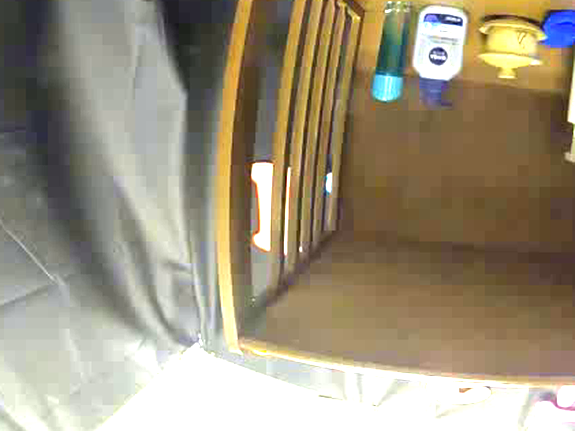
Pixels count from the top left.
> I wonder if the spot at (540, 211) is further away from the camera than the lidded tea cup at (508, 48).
yes
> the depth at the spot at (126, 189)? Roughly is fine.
1147 millimetres
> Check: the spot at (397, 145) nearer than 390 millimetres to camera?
no
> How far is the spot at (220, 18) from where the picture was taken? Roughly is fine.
1058 millimetres
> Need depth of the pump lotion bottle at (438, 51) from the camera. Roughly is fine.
473 millimetres
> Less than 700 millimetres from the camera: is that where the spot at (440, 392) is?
no
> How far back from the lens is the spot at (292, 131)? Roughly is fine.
438 millimetres
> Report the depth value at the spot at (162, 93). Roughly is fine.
1032 millimetres
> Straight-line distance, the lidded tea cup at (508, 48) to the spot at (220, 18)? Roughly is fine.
836 millimetres
